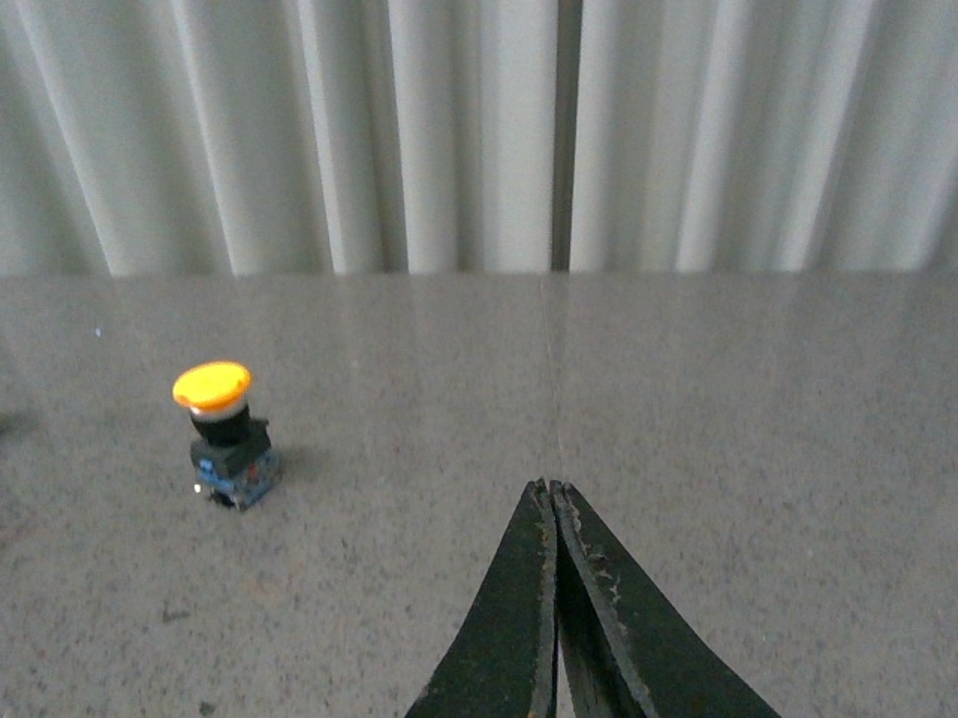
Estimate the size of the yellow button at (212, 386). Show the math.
Physical size ≈ 3.8 cm
Edge pixels: (174, 386), (247, 386)
Size in the image = 247 − 174 = 73 px
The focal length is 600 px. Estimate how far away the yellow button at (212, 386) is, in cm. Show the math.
Depth = focal length × physical size ÷ size in the image = 600 × 3.8 ÷ 73 = 31.2 cm
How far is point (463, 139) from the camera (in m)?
0.616
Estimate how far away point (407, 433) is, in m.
0.397
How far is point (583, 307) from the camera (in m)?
0.566
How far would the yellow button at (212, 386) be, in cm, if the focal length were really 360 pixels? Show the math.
Depth = focal length × physical size ÷ size in the image = 360 × 3.8 ÷ 73 = 18.7 cm
